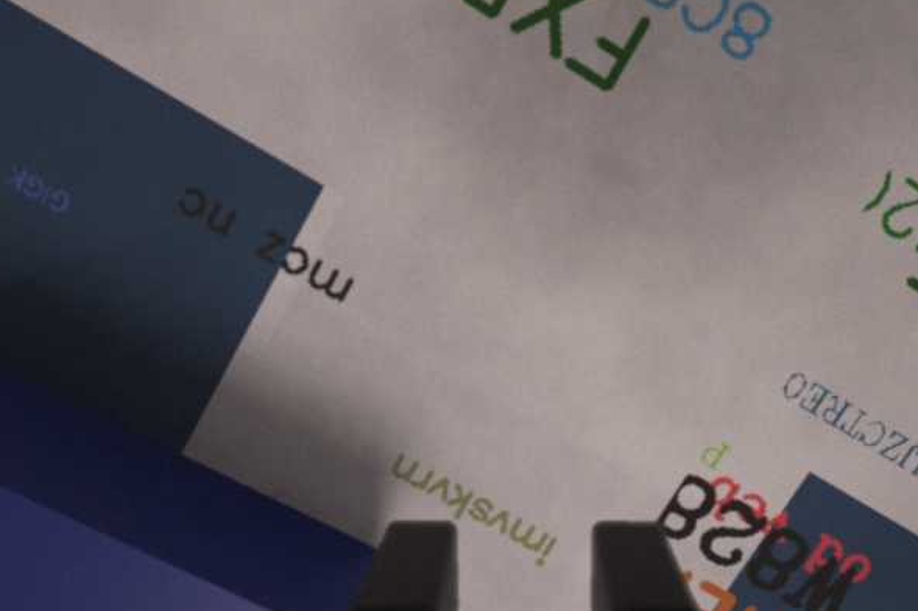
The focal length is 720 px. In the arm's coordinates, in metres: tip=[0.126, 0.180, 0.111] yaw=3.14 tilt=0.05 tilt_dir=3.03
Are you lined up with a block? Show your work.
Block: at (119, 560)
Going straight down, the gripper lands at: (510, 423)
Offset right in the picture ≈ -0.073 m
Offset up in the picture ≈ -0.013 m
Picture right, in the arm's axes = (cos(yaw), sin(yaw)) = (cos(3.14), sin(3.14)) = (-1.000, 0.002)
Picture up, in the arm's axes = (-sin(yaw), cos(yaw)) = (-0.002, -1.000)
Move = offset right × picture right + offset up × picture up = -0.073 × (-1.000, 0.002) + (-0.013) × (-0.002, -1.000) = (0.073, 0.013) m
New position = tip + move = (0.126, 0.180) + (0.073, 0.013) = (0.199, 0.193) m
Distance to move = √(0.073² + 0.013²) = 0.074 m
Lined up (within 0.02 m)? 0.074 ≥ 0.02, so no
